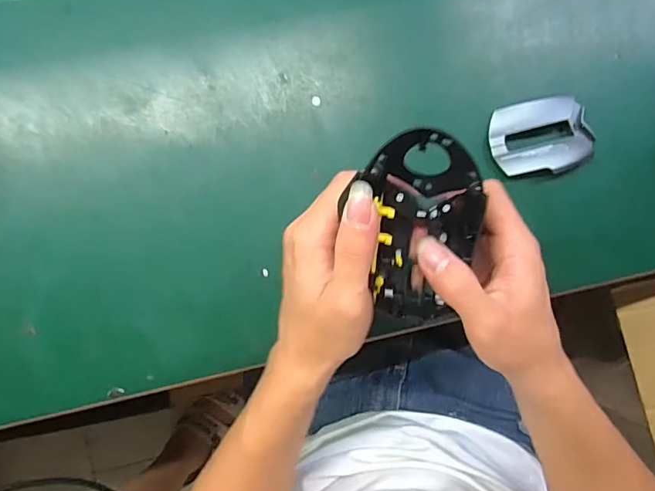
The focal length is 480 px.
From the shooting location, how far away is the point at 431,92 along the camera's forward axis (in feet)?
1.168

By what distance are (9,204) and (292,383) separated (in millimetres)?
250

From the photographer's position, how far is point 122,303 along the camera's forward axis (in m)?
0.372

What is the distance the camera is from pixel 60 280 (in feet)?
1.220

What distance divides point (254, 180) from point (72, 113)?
137 millimetres

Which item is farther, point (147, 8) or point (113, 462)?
point (113, 462)

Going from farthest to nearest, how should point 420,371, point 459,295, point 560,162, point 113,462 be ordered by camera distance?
point 113,462 > point 420,371 > point 560,162 > point 459,295

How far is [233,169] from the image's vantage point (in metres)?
0.366

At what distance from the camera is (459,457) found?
0.405 meters

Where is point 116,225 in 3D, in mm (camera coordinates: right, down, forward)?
(-154, -15, 369)

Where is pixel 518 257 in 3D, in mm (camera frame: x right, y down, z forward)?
(110, 7, 263)

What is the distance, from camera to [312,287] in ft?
0.865

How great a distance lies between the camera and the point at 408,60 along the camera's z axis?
35.5 cm

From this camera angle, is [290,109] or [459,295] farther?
[290,109]

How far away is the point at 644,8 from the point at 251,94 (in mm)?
320

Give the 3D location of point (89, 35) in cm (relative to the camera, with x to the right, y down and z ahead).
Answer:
(-17.2, -15.4, 36.8)

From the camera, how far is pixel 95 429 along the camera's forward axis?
1.110m

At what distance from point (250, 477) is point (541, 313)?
21.1 cm

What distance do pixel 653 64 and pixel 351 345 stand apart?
1.087 feet

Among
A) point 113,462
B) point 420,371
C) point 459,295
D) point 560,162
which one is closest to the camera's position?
point 459,295

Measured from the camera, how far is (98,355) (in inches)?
14.67

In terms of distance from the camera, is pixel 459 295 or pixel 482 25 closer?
pixel 459 295

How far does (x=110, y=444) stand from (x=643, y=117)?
3.885 ft
